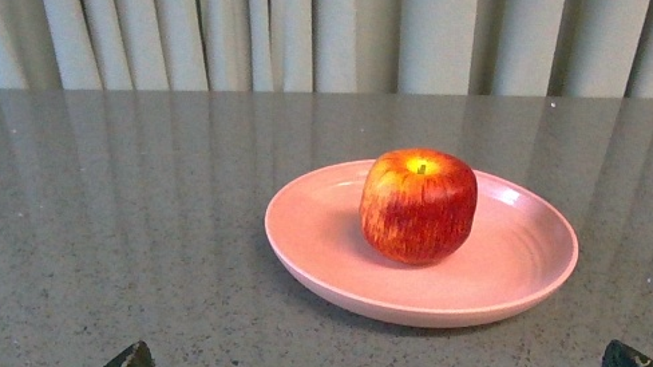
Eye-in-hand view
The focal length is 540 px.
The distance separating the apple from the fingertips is 20.9 cm.
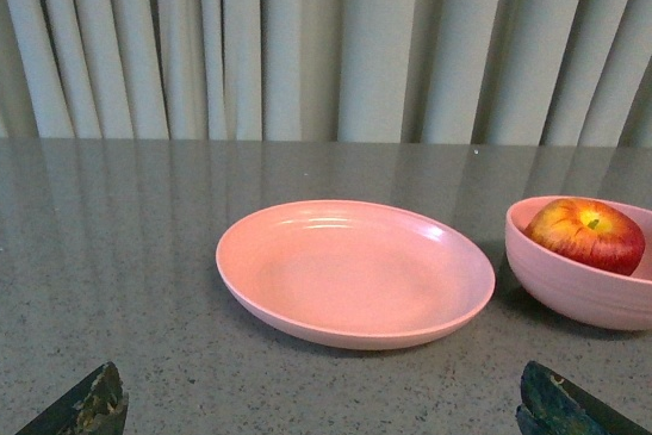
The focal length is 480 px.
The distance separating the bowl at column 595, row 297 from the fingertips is 25.5 cm.
